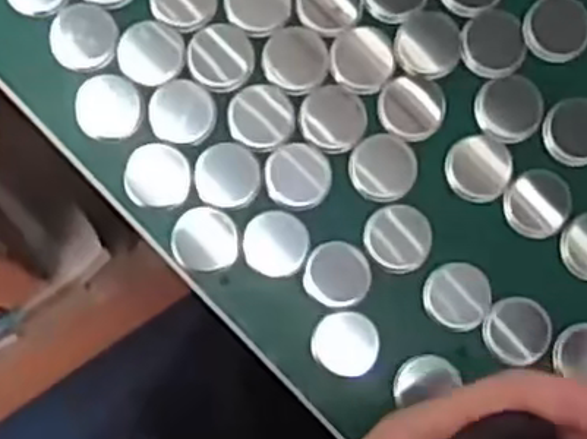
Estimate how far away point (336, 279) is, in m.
0.416
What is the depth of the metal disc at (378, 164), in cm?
42.1
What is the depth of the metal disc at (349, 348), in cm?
41.8
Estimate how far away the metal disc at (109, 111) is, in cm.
41.9
